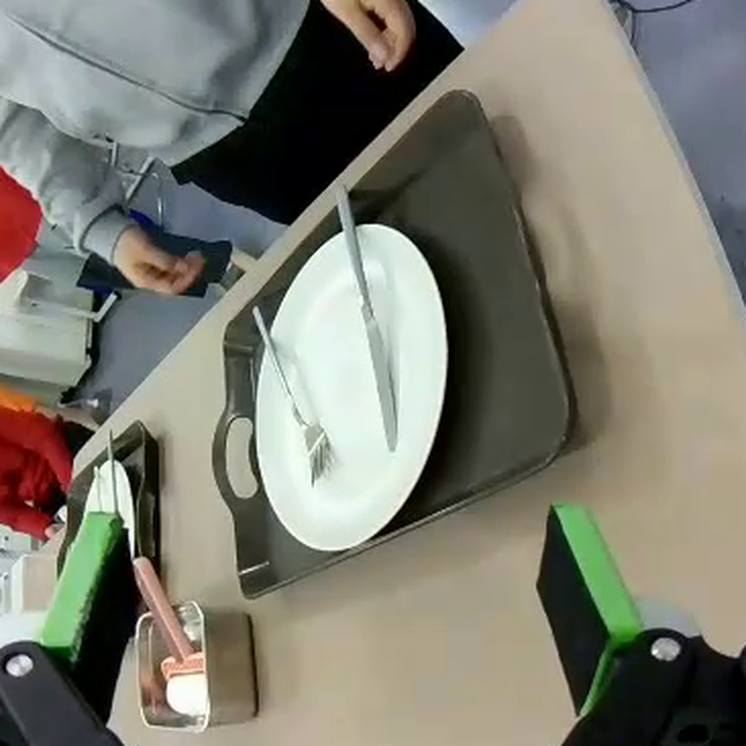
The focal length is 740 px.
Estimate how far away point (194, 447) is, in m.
0.838
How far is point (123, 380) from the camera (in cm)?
401.3
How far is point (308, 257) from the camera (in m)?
0.672
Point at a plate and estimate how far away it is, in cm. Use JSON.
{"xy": [339, 512], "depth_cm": 55.9}
